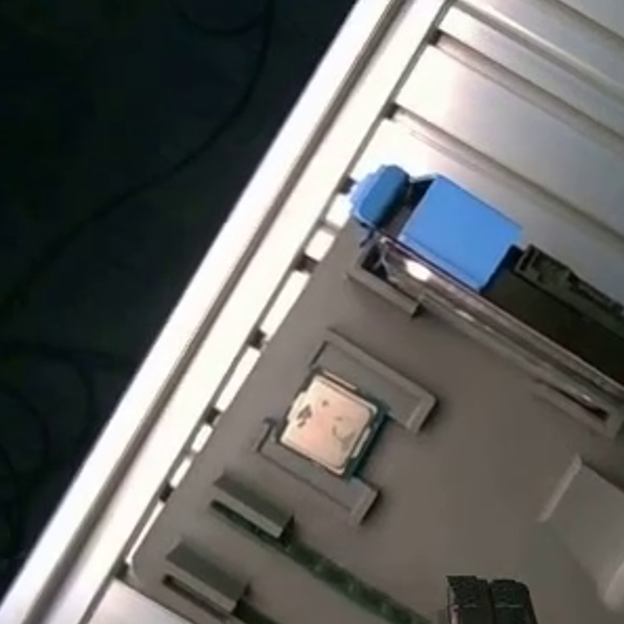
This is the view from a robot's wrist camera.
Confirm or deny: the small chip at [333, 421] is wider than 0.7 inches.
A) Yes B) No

A

